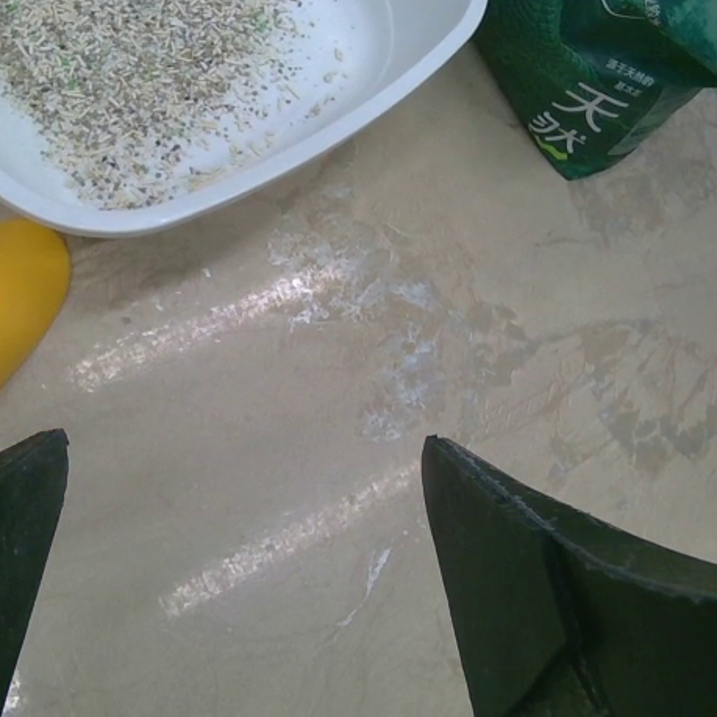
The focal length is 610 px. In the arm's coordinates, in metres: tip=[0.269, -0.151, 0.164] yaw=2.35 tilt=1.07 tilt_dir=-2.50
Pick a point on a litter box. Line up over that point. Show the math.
Litter box: pixel (389, 25)
Going straight down, the gripper lands at: (172, 462)
Error right in the image ≈ 0.114 m
Error up in the image ≈ 0.254 m
Image right, in the arm's axes = (cos(yaw), sin(yaw)) = (cos(2.35), sin(2.35)) = (-0.703, 0.711)
Image up, in the arm's axes = (-sin(yaw), cos(yaw)) = (-0.711, -0.703)
Move = error right · image right + error up · image up = 0.114 · (-0.703, 0.711) + 0.254 · (-0.711, -0.703) = (-0.261, -0.098) m
Target = tip + move = (0.269, -0.151) + (-0.261, -0.098) = (0.008, -0.249) m
Distance to move = √((-0.261)² + (-0.098)²) = 0.279 m
Lined up before moving (within 0.02 m)? 0.279 ≥ 0.02, so no
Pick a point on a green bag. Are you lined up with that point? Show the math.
Green bag: pixel (595, 52)
Going straight down, the gripper lands at: (172, 462)
Error right in the image ≈ 0.200 m
Error up in the image ≈ 0.210 m
Image right, in the arm's axes = (cos(yaw), sin(yaw)) = (cos(2.35), sin(2.35)) = (-0.703, 0.711)
Image up, in the arm's axes = (-sin(yaw), cos(yaw)) = (-0.711, -0.703)
Move = error right · image right + error up · image up = 0.200 · (-0.703, 0.711) + 0.210 · (-0.711, -0.703) = (-0.290, -0.005) m
Target = tip + move = (0.269, -0.151) + (-0.290, -0.005) = (-0.021, -0.156) m
Distance to move = √((-0.290)² + (-0.005)²) = 0.290 m
Lined up (within 0.02 m)? 0.290 ≥ 0.02, so no
